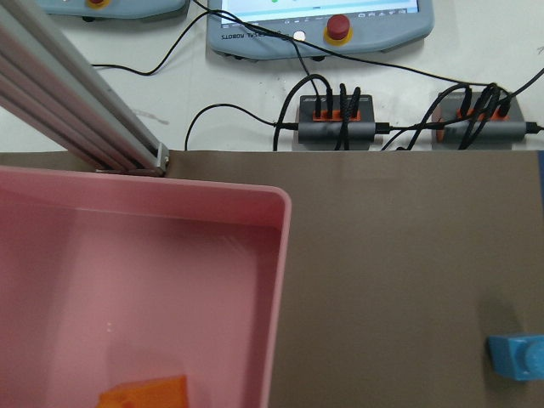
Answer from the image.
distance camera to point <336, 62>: 21.3 inches
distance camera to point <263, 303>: 14.4 inches
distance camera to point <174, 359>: 14.1 inches
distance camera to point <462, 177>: 15.0 inches
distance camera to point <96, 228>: 15.6 inches
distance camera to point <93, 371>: 14.2 inches
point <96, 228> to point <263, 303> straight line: 7.3 inches
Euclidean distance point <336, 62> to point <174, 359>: 16.6 inches
